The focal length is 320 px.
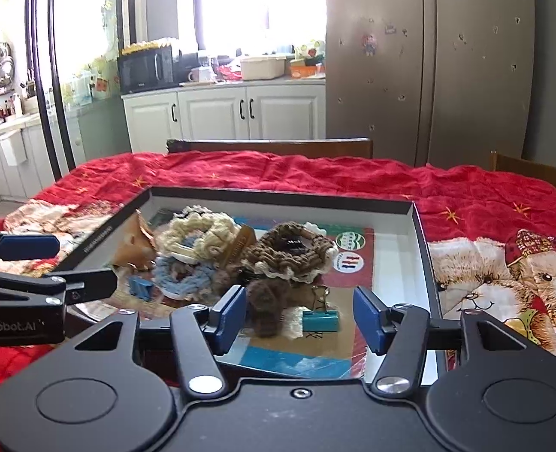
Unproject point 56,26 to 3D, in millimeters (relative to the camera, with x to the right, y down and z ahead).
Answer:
(-1322, -1123, 1240)

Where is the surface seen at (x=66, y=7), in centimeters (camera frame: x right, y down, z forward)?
(-135.5, -132.2, 129.2)

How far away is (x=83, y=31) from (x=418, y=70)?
6.579ft

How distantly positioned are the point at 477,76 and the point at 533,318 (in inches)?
47.39

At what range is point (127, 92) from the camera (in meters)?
1.848

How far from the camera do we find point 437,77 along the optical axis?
1058 mm

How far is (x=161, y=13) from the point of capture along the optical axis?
6.030 feet

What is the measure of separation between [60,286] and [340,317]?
0.628ft

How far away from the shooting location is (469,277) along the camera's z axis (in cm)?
25.4

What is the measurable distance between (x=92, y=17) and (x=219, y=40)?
0.957m

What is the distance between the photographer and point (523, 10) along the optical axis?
2.559 ft

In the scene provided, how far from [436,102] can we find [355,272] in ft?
3.754

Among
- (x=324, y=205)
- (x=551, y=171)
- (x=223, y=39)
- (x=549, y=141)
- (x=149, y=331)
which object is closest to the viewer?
(x=149, y=331)

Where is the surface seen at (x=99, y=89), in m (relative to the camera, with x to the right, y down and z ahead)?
(-1.221, -0.897, 1.770)

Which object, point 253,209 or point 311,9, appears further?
point 311,9

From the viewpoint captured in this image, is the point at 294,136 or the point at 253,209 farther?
the point at 294,136

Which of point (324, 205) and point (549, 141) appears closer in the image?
point (324, 205)

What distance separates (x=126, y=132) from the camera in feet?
6.801

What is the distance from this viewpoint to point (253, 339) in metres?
0.222

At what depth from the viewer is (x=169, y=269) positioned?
0.268 meters

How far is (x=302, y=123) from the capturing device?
165.8 centimetres

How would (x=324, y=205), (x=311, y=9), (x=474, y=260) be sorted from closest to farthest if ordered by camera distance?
(x=474, y=260), (x=324, y=205), (x=311, y=9)

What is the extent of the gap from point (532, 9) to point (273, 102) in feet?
4.600
